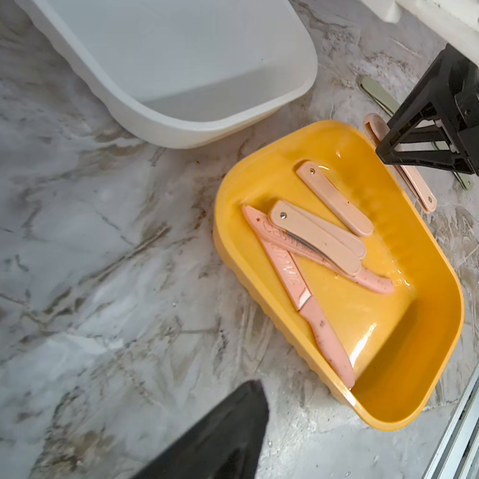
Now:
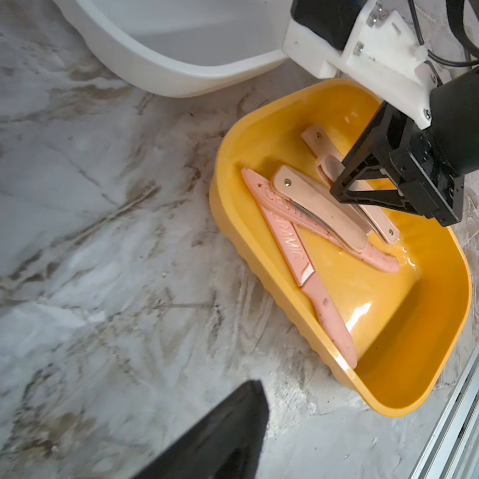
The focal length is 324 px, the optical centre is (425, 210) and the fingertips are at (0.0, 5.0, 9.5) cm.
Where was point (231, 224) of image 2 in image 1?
[230, 257]
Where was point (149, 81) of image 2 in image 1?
[161, 137]
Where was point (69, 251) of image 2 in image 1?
[94, 287]
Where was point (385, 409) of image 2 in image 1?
[379, 423]
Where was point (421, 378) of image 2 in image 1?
[417, 392]
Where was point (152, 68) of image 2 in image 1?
[161, 127]
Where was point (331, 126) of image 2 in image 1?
[324, 162]
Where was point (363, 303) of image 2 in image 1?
[365, 325]
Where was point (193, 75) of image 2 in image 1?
[196, 130]
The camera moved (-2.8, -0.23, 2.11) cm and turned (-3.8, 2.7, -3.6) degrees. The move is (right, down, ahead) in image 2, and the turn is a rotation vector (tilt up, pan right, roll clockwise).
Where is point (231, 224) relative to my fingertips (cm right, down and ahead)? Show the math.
In image 1: (230, 257)
Lens distortion: small
With the camera's turn undone = (230, 257) rotated by (3.8, -2.7, 3.6) degrees = (208, 223)
Disparity in x = 208 − 231 = -23 px
Pixels from centre = 208 − 425 = -217 px
Depth = (focal length × move right − pixels from centre × move ahead) ÷ disparity = (324 × (-2.8) − (-217) × 2.11) ÷ (-23) = (-907.2 − (-457.87)) ÷ (-23) = -449.33 ÷ (-23) = 19.5 cm
Right of the camera = (x − centre x) × depth ÷ focal length = (231 − 425) × 19.5 ÷ 324 = -11.7 cm
Down from the camera = (y − centre y) × depth ÷ focal length = (224 − 210) × 19.5 ÷ 324 = 0.8 cm
From the fingertips = (right, down, depth) − fingertips = (-11.7, 0.8, 19.5) − (0.0, 5.0, 9.5) = (-11.7, -4.2, 10.0) cm
Would the fingertips close on that exact spot? no
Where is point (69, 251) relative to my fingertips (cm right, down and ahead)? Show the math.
In image 1: (94, 287)
Lens distortion: small
With the camera's turn undone = (94, 287) rotated by (3.8, -2.7, 3.6) degrees = (62, 246)
Disparity in x = 62 − 69 = -7 px, too small to triangulate
Depth ≈ 17.9 cm
Right of the camera ≈ -19.7 cm
Down from the camera ≈ 2.0 cm
From the fingertips = (right, down, depth) − fingertips = (-19.7, 2.0, 17.9) − (0.0, 5.0, 9.5) = (-19.7, -3.0, 8.4) cm
Would the fingertips close on that exact spot? no
